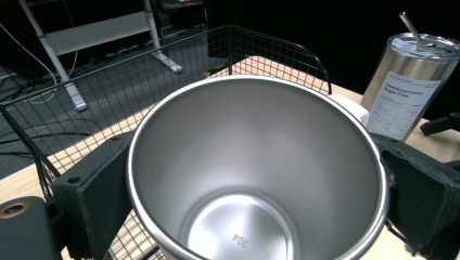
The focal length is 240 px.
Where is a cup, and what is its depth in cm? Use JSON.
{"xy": [255, 179], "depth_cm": 13.3}
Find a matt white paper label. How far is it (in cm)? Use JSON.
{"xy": [403, 102], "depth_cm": 33.0}
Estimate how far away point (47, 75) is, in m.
1.75
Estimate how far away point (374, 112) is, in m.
0.36
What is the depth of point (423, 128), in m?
0.41
